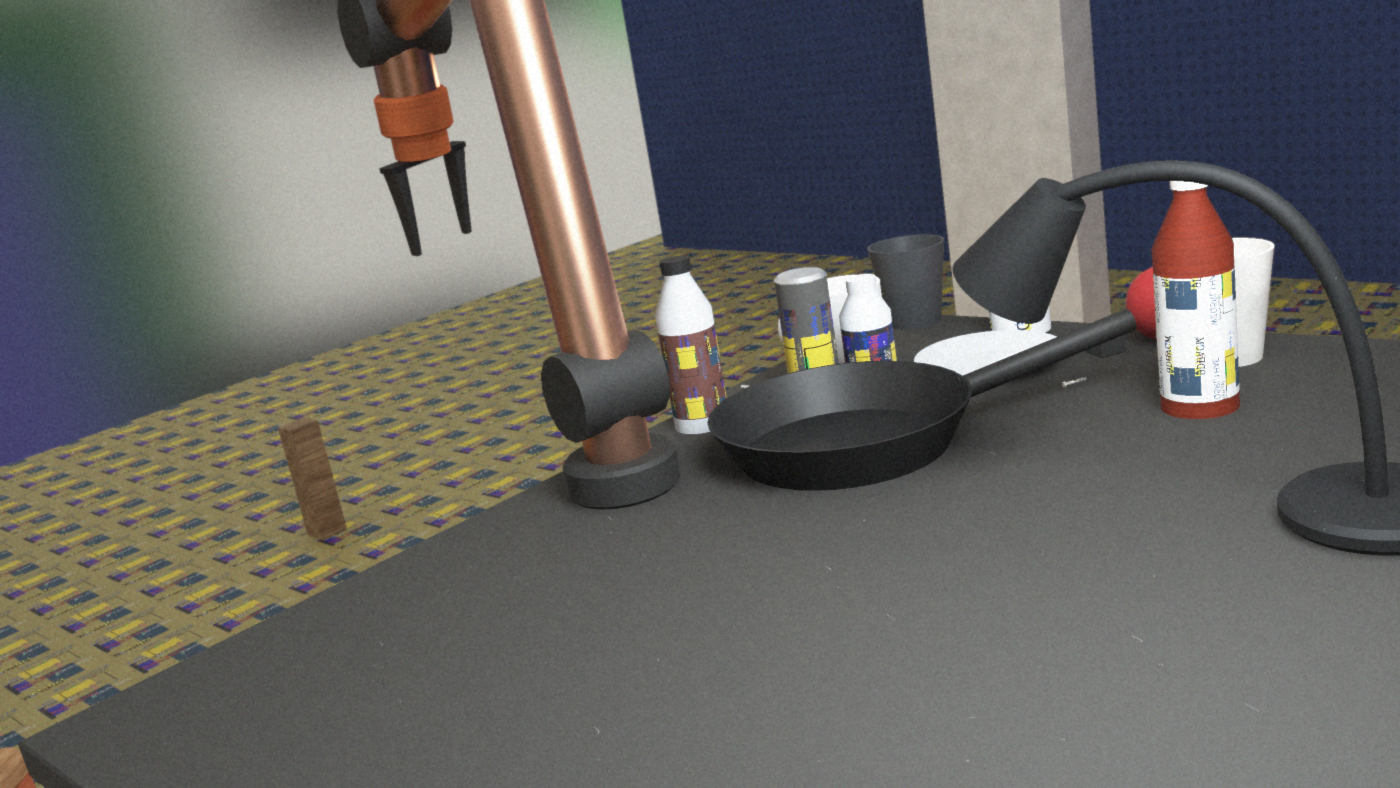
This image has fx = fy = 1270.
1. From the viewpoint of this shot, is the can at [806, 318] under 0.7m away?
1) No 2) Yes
1
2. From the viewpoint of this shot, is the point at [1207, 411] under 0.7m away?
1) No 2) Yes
1
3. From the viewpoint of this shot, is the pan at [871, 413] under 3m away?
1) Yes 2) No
1
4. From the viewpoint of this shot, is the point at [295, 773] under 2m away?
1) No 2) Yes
2
